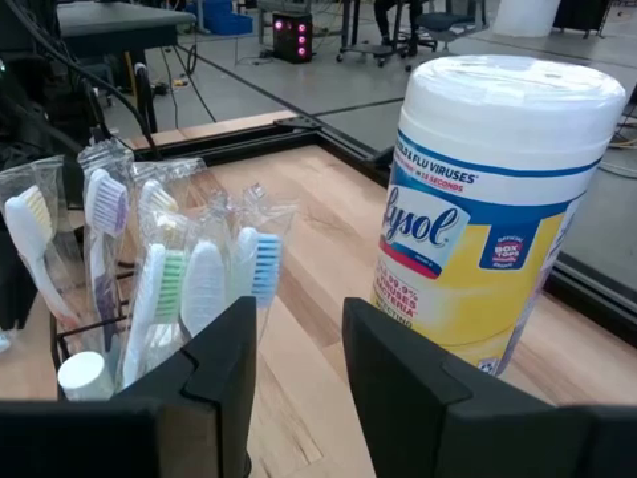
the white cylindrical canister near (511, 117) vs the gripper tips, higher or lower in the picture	higher
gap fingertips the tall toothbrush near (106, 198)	115mm
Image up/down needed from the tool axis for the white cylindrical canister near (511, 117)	up
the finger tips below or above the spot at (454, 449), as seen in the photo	above
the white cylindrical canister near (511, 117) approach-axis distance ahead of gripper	111mm
